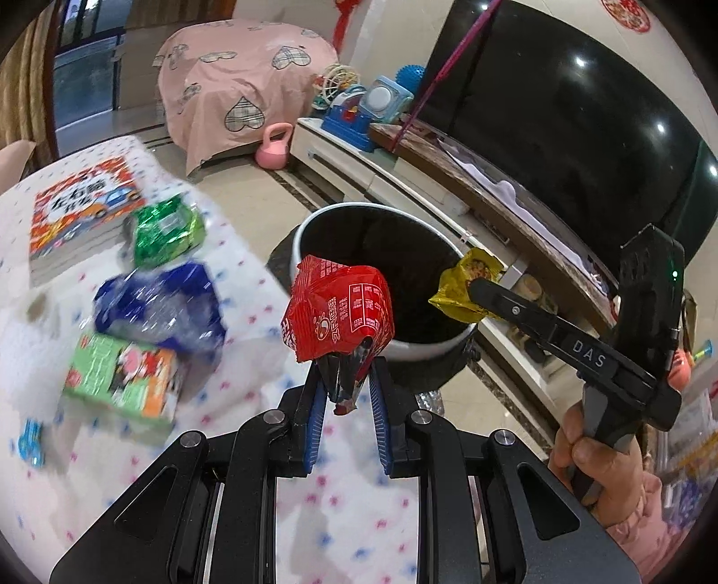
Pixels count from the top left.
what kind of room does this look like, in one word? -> indoors, in one word: livingroom
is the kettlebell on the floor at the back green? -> no, the kettlebell is pink.
which one closer to camera, the round white-rimmed trash bin at (406, 346) or the dotted tablecloth at (202, 408)? -> the dotted tablecloth
Give the depth of the spot at pixel (178, 271) relative to the camera. (in cm) -> 15.6 cm
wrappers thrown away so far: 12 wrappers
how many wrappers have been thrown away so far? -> 12 wrappers have been thrown away so far.
How much farther from the camera is the green wrapper at (166, 232) than the yellow packet at (461, 288), in cm? -> 3.9 cm
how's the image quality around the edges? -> a bit soft, with fisheye distortion
